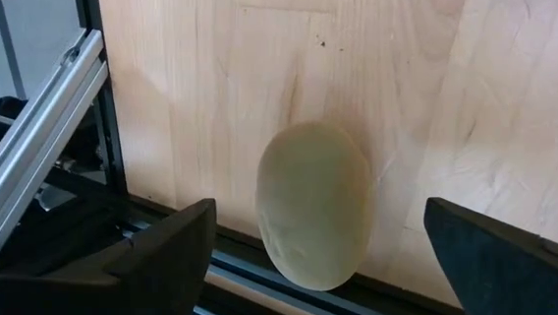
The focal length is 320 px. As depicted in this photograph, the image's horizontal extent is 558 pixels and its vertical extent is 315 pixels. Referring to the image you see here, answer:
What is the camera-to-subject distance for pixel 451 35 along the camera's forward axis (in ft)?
0.382

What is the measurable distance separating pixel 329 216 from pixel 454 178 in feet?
0.193

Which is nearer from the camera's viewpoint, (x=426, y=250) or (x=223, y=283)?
(x=426, y=250)

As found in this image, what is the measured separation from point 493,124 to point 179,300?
0.126m

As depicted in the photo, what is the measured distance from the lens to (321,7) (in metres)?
0.134

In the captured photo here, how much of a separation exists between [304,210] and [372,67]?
0.067m

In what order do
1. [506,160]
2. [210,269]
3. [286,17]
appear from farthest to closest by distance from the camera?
1. [210,269]
2. [286,17]
3. [506,160]

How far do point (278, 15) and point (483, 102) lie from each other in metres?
0.094

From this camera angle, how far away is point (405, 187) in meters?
0.145

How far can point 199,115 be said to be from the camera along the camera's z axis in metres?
0.186

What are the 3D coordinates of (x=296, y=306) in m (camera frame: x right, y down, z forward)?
(0.010, 0.086, 0.182)

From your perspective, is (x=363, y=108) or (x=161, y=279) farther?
(x=363, y=108)

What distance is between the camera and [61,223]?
0.191 metres

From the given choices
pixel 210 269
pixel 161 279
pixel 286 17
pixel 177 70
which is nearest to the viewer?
pixel 161 279

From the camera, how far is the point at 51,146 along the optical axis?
0.176m

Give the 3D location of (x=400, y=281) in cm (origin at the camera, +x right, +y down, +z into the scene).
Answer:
(6.4, 6.5, 16.3)

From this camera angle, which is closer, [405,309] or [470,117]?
[470,117]

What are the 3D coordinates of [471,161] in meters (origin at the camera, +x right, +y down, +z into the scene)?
(0.080, 0.002, 0.129)

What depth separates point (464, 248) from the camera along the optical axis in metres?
0.084

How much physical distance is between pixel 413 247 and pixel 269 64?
11.4 cm

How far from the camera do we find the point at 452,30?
116 millimetres

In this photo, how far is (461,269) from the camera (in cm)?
8.6
